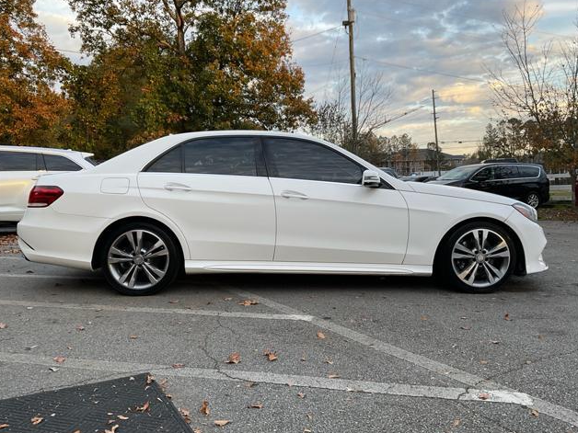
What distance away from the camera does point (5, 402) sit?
262 cm

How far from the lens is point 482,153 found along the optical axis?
7176 cm

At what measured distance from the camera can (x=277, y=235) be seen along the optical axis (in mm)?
4695

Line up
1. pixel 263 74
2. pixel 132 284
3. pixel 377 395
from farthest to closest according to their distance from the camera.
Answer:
1. pixel 263 74
2. pixel 132 284
3. pixel 377 395

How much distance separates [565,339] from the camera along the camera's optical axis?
3.65 meters

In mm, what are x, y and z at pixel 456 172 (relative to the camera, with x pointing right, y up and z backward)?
(5691, 1497, -15943)

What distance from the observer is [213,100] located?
20233mm

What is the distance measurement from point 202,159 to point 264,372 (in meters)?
2.49

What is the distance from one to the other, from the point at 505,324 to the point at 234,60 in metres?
18.6

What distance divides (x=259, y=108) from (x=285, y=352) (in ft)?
63.1

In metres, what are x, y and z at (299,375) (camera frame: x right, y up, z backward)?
(0.07, -1.01, -3.00)

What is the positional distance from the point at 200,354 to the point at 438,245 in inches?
108

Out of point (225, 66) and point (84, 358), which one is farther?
point (225, 66)

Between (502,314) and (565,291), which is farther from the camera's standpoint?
(565,291)

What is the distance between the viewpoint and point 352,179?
15.9 feet

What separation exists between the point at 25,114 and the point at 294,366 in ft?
49.8

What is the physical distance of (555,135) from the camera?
1387 cm

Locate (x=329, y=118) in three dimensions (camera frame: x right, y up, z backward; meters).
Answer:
(2.12, 5.21, -24.88)

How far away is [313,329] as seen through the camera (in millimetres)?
3832

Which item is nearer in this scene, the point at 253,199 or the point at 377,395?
the point at 377,395

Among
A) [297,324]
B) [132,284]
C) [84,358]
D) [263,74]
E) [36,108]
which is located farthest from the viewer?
[263,74]

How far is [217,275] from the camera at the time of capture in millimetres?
5724

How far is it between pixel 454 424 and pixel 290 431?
2.82ft
